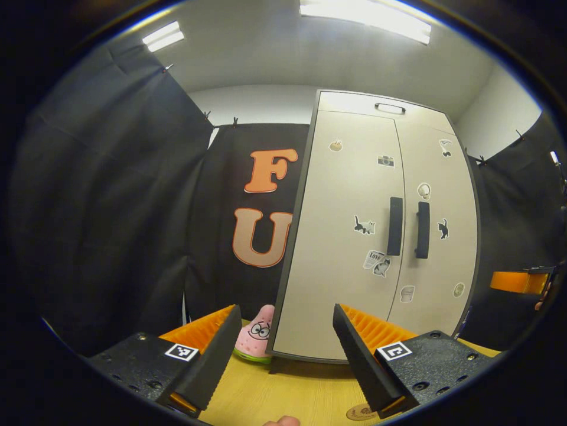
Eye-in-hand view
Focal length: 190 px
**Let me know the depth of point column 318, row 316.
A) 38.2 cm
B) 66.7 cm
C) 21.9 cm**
A) 38.2 cm

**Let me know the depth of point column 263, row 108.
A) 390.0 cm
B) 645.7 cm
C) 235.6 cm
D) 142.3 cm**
D) 142.3 cm

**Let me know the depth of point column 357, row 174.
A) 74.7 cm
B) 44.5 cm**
B) 44.5 cm

